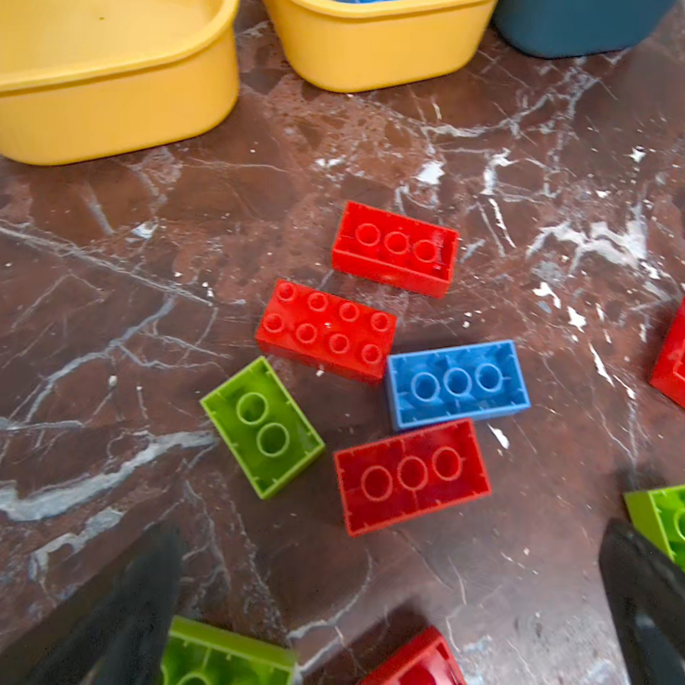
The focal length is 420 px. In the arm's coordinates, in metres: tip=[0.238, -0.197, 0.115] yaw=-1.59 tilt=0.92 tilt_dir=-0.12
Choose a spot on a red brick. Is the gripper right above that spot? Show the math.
Red brick: at (412, 476)
Going straight down, the gripper lands at: (355, 538)
Offset right in the picture ~ 0.026 m
Offset up in the picture ~ 0.022 m
Picture right, in the arm's axes = (cos(yaw), sin(yaw)) = (cos(-1.59), sin(-1.59)) = (-0.019, -1.000)
Picture up, in the arm's axes = (-sin(yaw), cos(yaw)) = (1.000, -0.019)
Move = offset right * picture right + offset up * picture up = 0.026 * (-0.019, -1.000) + 0.022 * (1.000, -0.019) = (0.022, -0.026) m
Target = tip + move = (0.238, -0.197) + (0.022, -0.026) = (0.260, -0.223) m
Length of the move = sqrt(0.022**2 + (-0.026)**2) = 0.034 m
Lined up (within 0.02 m)? 0.034 >= 0.02, so no
